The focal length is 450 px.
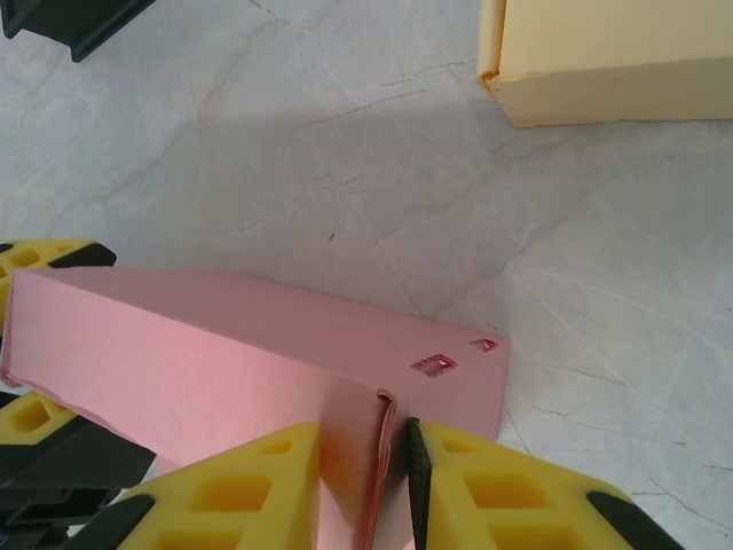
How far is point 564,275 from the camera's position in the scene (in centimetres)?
15.8

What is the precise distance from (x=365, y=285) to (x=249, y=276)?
0.222ft

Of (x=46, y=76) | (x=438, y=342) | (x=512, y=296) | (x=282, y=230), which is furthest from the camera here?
(x=46, y=76)

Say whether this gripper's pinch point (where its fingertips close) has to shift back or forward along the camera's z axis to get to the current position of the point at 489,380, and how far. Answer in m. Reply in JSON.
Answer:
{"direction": "forward", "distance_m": 0.057}

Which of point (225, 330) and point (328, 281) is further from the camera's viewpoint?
point (328, 281)

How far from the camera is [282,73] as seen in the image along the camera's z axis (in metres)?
0.222

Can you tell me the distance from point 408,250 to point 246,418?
10.9 cm

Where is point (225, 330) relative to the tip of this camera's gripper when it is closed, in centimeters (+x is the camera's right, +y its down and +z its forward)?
(-3.5, -2.2, 1.8)

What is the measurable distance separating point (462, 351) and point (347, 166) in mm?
105

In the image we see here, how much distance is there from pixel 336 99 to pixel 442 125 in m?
0.055

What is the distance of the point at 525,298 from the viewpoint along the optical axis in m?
0.165

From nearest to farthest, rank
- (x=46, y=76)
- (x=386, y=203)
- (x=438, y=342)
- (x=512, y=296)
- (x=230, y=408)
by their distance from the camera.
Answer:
1. (x=230, y=408)
2. (x=438, y=342)
3. (x=512, y=296)
4. (x=386, y=203)
5. (x=46, y=76)

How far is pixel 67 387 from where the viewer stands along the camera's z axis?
135 mm

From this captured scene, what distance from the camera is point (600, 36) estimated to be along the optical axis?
11.3cm

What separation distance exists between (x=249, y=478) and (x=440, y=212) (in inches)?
5.31

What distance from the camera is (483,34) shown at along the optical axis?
0.127m

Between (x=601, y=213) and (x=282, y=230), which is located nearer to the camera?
(x=601, y=213)

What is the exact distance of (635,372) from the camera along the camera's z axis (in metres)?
0.148

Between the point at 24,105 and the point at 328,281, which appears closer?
the point at 328,281

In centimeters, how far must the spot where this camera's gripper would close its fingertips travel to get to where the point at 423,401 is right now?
1.5

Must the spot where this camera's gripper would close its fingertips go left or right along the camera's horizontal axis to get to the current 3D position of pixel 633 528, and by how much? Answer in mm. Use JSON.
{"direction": "right", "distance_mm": 32}

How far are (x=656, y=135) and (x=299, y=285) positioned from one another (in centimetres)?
15.5

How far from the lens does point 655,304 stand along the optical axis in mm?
144

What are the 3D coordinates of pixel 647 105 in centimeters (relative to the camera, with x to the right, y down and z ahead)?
(8.5, -5.0, 13.2)

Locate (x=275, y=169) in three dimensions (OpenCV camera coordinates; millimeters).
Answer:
(-43, -54, 226)

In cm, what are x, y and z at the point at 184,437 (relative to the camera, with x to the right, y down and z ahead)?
(-4.3, 3.9, 10.9)

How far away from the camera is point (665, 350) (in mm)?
143
